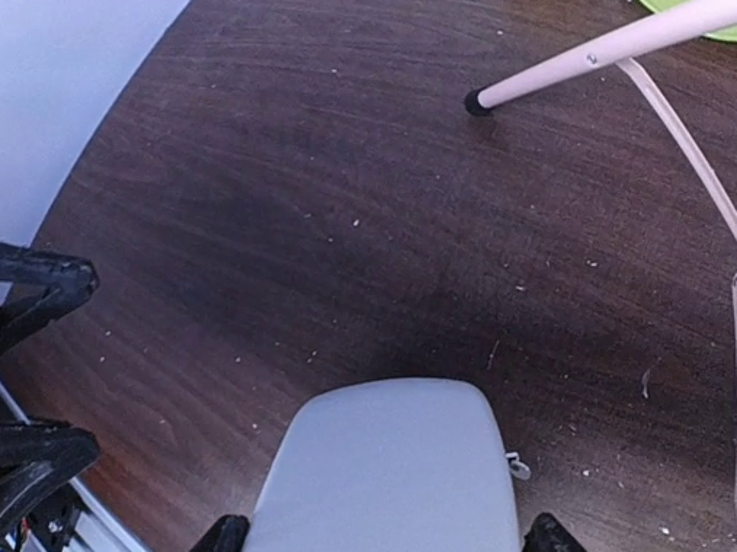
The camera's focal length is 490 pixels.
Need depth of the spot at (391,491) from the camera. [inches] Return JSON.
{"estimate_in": 3.4}
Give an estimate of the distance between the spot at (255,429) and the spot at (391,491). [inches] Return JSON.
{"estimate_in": 9.8}
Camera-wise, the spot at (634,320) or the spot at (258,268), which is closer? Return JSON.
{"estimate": "spot at (634,320)"}
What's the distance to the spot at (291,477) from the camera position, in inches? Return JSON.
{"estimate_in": 3.7}
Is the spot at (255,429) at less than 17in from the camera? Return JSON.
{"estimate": true}
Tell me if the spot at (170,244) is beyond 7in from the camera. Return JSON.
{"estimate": true}
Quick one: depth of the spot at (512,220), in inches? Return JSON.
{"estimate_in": 12.1}
